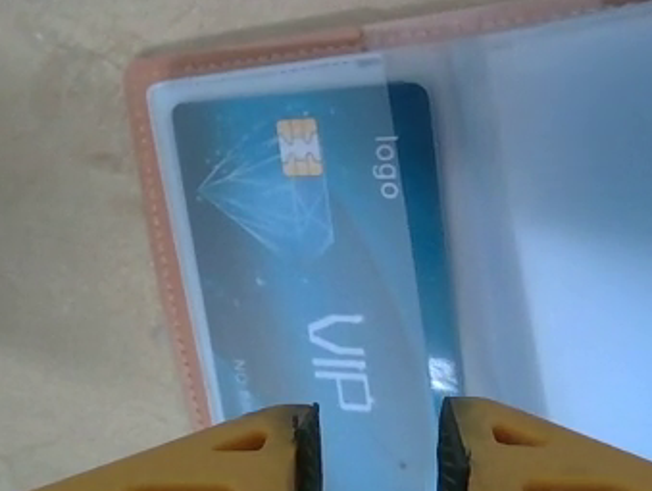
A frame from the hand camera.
Distance of the spot at pixel [135, 129] from the lens? Answer in a sentence.
=> In this image, the depth of the spot at pixel [135, 129] is roughly 17.4 cm.
Please tell me the depth of the spot at pixel [529, 476] as seen from the camera. Answer in a sentence.
=> The range from the camera to the spot at pixel [529, 476] is 7.3 cm.
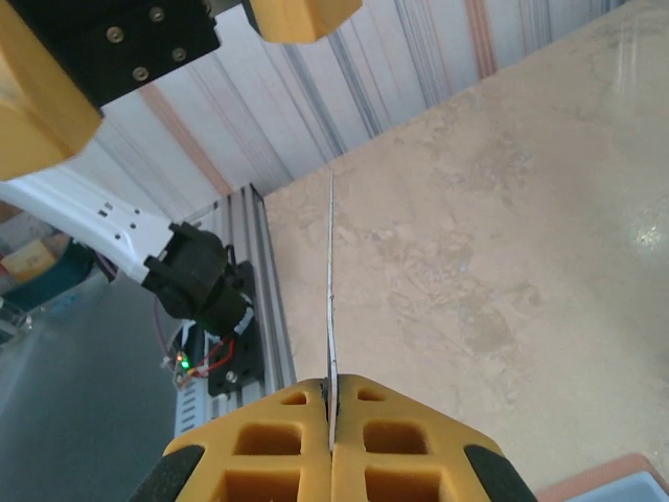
Distance of the spot at pixel [324, 89] from the lens? Answer in a sentence.
=> In this image, the depth of the spot at pixel [324, 89] is roughly 69.3 cm.
Please tell me the depth of the spot at pixel [647, 367] as seen from the camera. Answer in a sentence.
=> The range from the camera to the spot at pixel [647, 367] is 31.2 cm.
